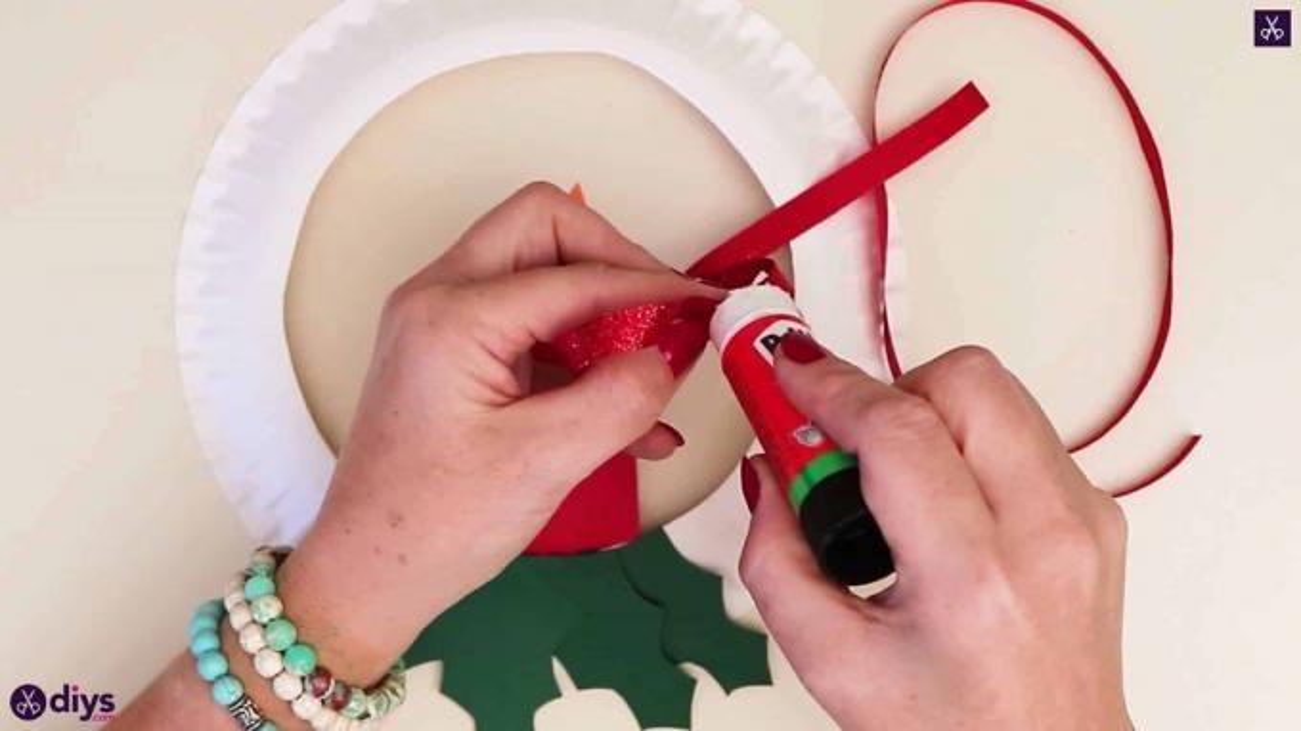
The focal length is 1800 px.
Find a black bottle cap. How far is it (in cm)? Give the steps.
Position in the image: (844, 531)
Endpoints: (821, 481), (867, 582)
Size in pixels = sqrt((867 - 821)^2 + (582 - 481)^2) = 111 px
Physical size: about 3.0 cm
Depth = focal length * physical size / size in pixels = 1800 * 3.0 / 111 = 48.6 cm
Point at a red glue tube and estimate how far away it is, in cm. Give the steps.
Position in the image: (798, 437)
Endpoints: (733, 291), (863, 582)
Size in pixels = sqrt((863 - 733)^2 + (582 - 291)^2) = 319 px
Physical size: about 8.8 cm
Depth = focal length * physical size / size in pixels = 1800 * 8.8 / 319 = 49.7 cm
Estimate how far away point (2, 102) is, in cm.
63.4
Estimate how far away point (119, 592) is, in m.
0.624
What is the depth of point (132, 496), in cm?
62.7
